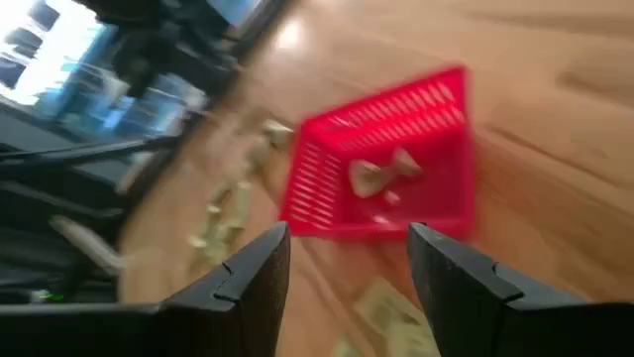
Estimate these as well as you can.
Which is nearer in depth, the spot at (331,231) or the spot at (279,196)?
Answer:
the spot at (331,231)
is the spot at (447,254) behind the spot at (158,268) depth-wise
Reply YES or NO.
Answer:
NO
Give an estimate of the distance between the spot at (258,39) and the spot at (10,259).
Answer:
652 mm
Please report the distance between the lens and the spot at (258,39).
Answer:
618 mm
What depth would a depth sensor at the camera report for the spot at (116,231)?
Answer:
642 mm
